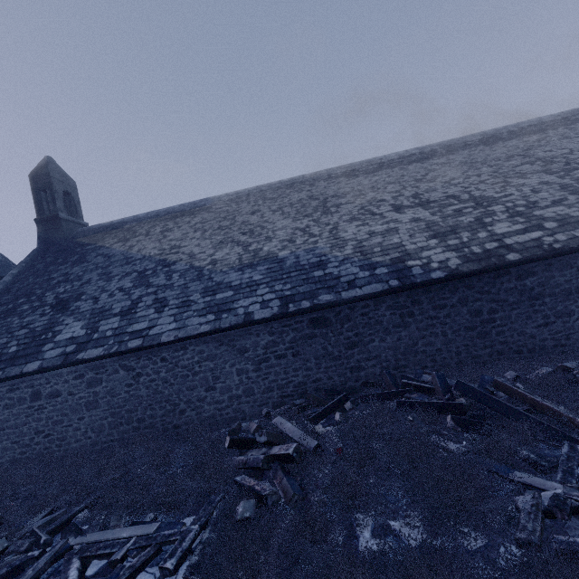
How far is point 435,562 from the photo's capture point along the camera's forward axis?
2791 millimetres

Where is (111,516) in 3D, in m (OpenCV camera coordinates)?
(-3.06, 3.90, 4.98)

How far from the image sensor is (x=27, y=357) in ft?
28.0

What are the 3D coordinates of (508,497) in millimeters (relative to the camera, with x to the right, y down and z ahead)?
(2623, 2482, 3461)

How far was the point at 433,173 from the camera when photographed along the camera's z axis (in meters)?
12.4

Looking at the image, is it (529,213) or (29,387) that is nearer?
(29,387)

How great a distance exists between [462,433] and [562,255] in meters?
5.91

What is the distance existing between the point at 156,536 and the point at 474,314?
8363 millimetres

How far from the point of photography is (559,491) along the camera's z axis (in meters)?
3.53

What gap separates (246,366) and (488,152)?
14036 millimetres

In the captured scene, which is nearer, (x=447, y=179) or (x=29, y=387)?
(x=29, y=387)

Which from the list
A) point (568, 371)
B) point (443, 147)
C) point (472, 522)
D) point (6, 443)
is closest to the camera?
point (472, 522)

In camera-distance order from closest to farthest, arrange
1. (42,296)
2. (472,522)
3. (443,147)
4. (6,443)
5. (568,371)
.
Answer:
(472,522)
(568,371)
(6,443)
(42,296)
(443,147)

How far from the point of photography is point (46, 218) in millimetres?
14180

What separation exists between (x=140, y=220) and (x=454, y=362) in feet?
47.9

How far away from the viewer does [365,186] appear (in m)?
12.6

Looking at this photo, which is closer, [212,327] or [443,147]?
[212,327]

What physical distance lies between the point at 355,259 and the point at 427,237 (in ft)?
7.70

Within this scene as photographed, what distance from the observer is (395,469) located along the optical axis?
4.50m

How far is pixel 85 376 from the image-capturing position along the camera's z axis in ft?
27.0

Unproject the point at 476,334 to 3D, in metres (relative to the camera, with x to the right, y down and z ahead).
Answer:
(5.02, 1.20, 7.79)

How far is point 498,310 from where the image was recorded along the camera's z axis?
7773 mm

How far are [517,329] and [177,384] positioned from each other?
9363 mm
